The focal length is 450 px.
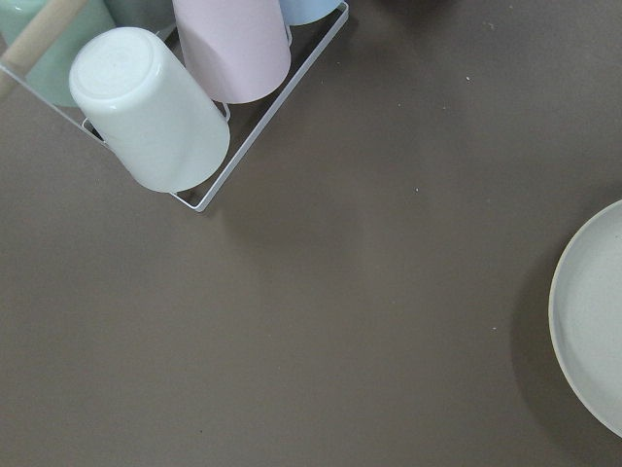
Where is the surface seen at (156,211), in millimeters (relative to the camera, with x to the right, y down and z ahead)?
(-135, -21, 395)

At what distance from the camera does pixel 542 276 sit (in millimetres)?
369

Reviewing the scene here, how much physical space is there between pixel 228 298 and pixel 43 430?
0.187 m

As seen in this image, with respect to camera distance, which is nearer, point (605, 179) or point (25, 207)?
point (605, 179)

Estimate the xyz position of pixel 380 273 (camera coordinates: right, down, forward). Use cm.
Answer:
(5.7, 3.1, 37.6)

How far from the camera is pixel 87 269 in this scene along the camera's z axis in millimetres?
390

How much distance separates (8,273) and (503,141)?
0.445 m

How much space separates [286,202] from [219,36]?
155 millimetres

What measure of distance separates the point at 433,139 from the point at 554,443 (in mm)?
261

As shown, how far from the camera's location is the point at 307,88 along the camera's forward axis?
40.5cm

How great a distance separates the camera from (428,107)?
39.6 centimetres

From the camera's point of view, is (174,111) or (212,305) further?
(212,305)

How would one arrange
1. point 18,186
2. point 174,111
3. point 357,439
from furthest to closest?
1. point 18,186
2. point 357,439
3. point 174,111

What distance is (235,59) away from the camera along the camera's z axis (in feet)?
0.926

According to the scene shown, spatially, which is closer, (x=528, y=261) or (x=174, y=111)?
(x=174, y=111)

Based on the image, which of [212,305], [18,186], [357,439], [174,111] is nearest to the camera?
[174,111]

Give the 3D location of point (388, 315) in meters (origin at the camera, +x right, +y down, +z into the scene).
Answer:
(0.063, 0.065, 0.370)

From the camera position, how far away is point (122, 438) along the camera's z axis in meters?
0.367

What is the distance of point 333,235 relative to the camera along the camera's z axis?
0.383 metres

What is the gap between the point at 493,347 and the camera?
36.2 centimetres

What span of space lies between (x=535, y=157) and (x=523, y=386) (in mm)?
189

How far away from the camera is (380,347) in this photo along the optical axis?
14.44 inches

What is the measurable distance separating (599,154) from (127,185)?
0.407 metres
